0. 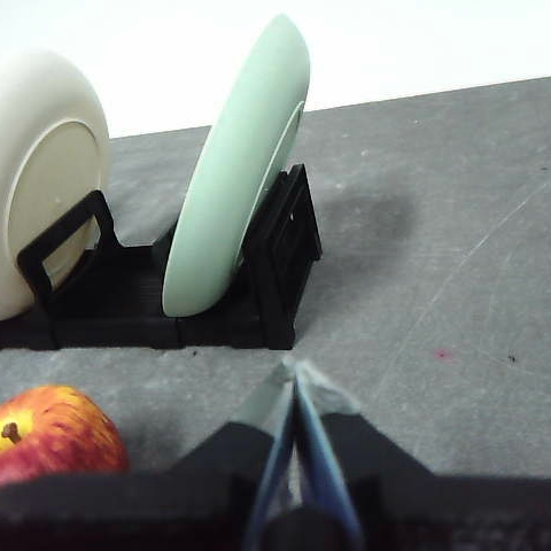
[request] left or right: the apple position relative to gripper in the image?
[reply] left
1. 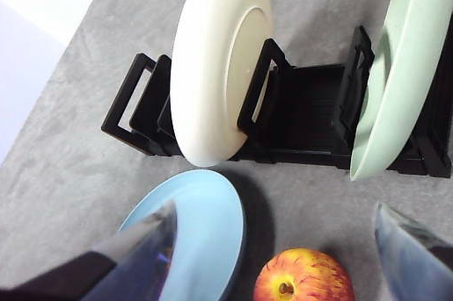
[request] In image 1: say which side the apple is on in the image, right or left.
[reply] right
